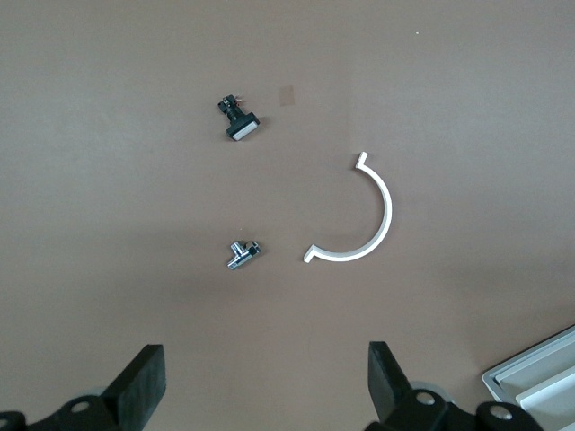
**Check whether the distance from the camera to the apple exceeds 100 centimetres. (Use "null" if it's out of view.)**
null

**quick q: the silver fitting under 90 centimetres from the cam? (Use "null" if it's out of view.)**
yes

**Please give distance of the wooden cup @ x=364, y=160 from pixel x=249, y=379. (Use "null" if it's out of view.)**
null

